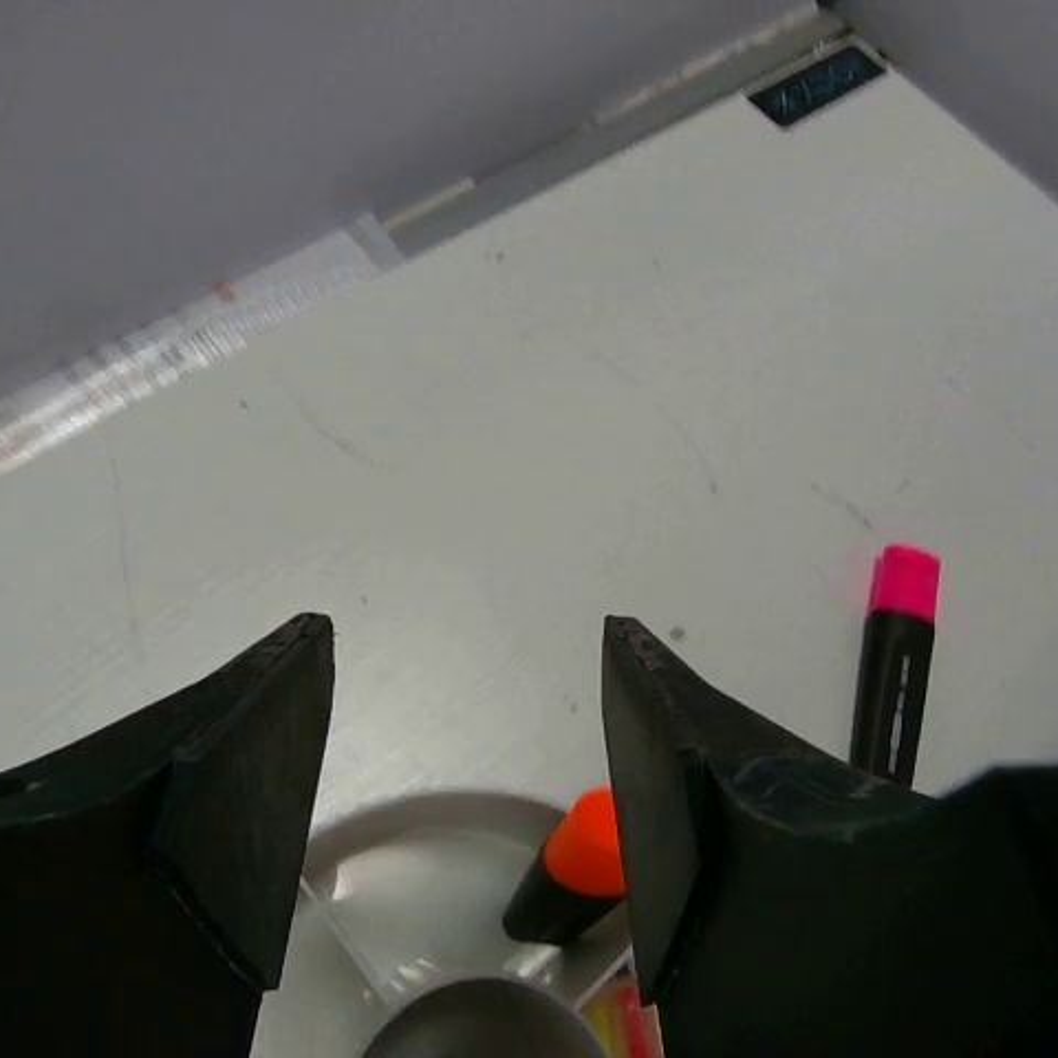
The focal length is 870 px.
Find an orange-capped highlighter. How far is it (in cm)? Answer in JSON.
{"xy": [571, 887], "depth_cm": 21.4}
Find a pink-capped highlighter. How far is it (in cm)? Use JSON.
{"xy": [895, 655], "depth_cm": 35.5}
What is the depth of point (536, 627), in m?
0.35
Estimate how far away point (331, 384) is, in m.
0.38
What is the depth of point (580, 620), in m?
0.36
